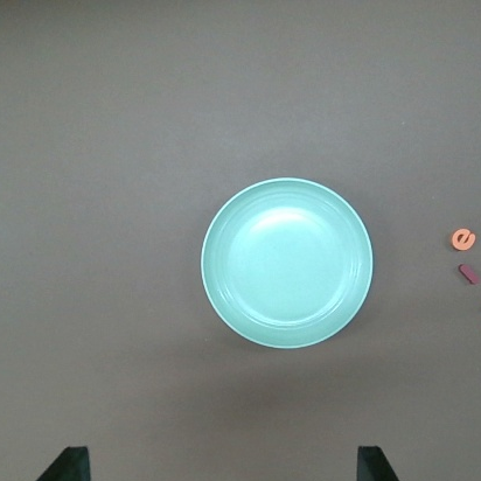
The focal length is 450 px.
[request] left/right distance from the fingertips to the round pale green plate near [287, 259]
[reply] Measured left/right from the fingertips, the round pale green plate sits 5.0 cm to the right.
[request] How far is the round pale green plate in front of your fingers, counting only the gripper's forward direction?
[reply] The round pale green plate lies ahead of the gripper tips, along the gripper axis, by 38.1 cm.
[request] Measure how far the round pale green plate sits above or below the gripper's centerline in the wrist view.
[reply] In the tool frame, the up-or-down offset from the tool line to the round pale green plate is 5.9 cm up.
